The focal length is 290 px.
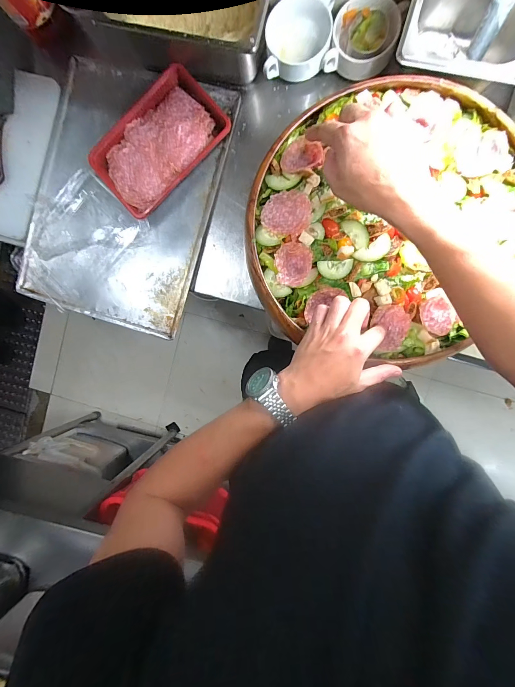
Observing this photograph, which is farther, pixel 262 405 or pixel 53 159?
pixel 53 159

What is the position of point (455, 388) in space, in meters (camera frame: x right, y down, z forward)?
(0.902, 0.205, 1.334)

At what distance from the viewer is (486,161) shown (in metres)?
0.379

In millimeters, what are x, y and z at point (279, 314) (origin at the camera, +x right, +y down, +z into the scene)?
(31, -40, 404)

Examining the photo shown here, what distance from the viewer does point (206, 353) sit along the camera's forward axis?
4.994 ft

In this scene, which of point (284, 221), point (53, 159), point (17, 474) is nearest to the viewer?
point (284, 221)

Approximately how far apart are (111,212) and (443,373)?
153.5 centimetres

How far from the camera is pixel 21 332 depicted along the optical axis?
61.75 inches

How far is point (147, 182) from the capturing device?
0.521 meters

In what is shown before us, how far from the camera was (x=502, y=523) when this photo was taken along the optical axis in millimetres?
196

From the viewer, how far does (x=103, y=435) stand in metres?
1.465

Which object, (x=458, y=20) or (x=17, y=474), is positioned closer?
(x=458, y=20)

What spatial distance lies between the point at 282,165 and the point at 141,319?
357 millimetres

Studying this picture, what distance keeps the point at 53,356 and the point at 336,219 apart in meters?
1.676

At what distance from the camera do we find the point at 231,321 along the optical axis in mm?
1466

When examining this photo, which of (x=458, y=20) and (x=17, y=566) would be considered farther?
(x=17, y=566)

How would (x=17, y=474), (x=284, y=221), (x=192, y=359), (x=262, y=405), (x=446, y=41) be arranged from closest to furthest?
(x=262, y=405), (x=284, y=221), (x=446, y=41), (x=17, y=474), (x=192, y=359)

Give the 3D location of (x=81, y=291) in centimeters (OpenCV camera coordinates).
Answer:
(-34.2, -10.0, 56.8)

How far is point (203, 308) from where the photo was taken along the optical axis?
1474 mm

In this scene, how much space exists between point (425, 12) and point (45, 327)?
1804mm

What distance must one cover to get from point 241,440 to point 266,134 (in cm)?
51.6

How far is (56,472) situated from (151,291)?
2.831ft

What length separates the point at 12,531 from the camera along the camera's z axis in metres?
0.805
